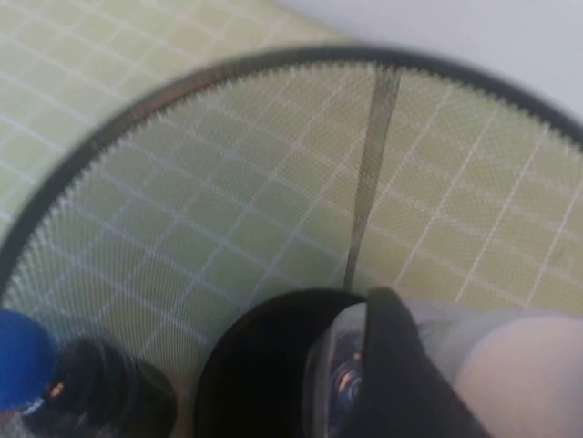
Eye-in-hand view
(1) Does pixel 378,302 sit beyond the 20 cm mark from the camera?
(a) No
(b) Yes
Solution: a
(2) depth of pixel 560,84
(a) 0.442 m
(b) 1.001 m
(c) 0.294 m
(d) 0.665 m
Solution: a
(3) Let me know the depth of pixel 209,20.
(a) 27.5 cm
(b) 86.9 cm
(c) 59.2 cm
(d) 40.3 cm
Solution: c
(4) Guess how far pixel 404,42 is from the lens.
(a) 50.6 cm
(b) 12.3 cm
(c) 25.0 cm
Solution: a
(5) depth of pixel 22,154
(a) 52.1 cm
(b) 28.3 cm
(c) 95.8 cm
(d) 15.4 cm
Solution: a
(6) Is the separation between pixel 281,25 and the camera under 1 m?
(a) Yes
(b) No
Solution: a
